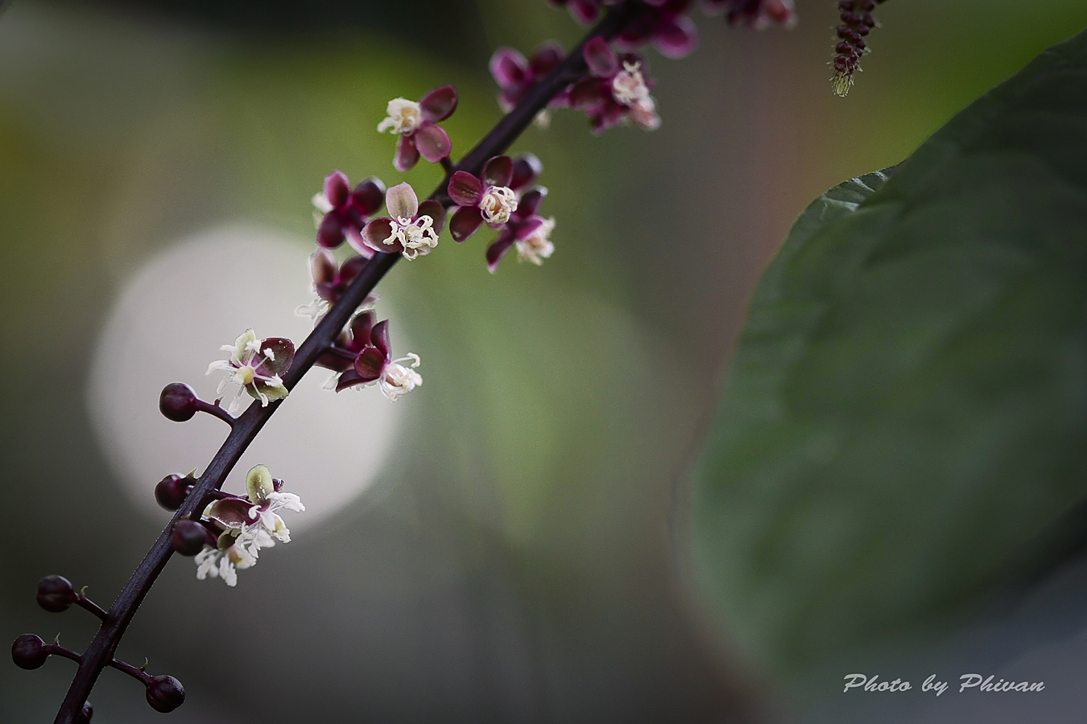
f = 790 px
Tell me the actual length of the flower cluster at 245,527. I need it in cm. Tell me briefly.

Around 1.1cm long.

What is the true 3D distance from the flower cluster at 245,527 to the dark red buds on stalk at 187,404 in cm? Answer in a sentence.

I'd say 1.2cm.

